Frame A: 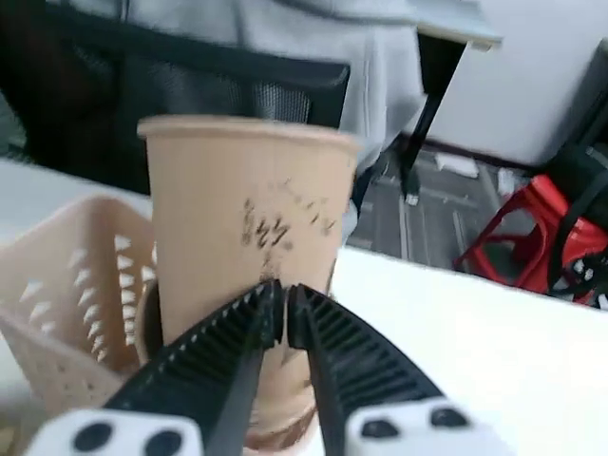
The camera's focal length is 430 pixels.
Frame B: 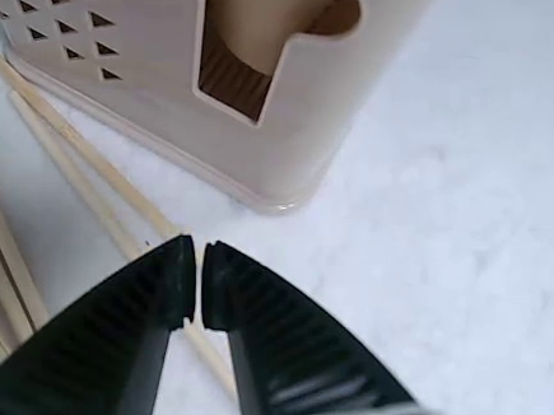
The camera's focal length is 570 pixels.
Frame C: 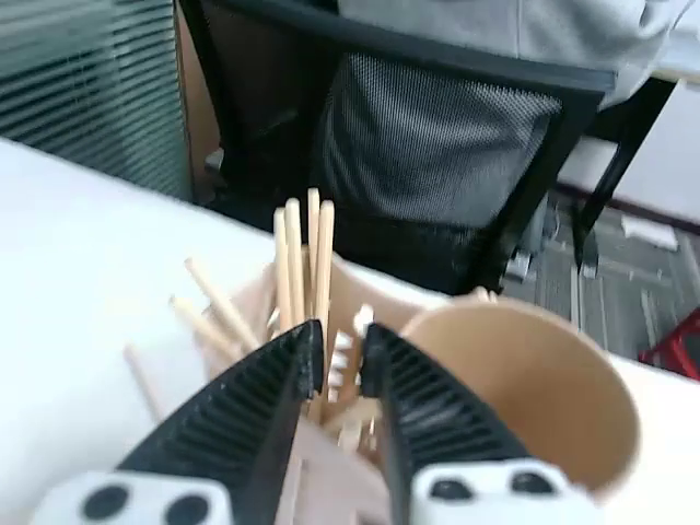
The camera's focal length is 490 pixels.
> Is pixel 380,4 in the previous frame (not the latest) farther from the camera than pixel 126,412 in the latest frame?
no
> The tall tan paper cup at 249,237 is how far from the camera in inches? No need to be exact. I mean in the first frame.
~5 inches
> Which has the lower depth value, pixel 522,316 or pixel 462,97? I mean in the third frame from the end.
pixel 522,316
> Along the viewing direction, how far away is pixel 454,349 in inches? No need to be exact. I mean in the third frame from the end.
~15 inches
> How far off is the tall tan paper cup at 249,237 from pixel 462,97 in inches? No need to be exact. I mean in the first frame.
~71 inches
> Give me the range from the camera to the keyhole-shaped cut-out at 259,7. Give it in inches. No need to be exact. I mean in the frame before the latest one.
~5 inches
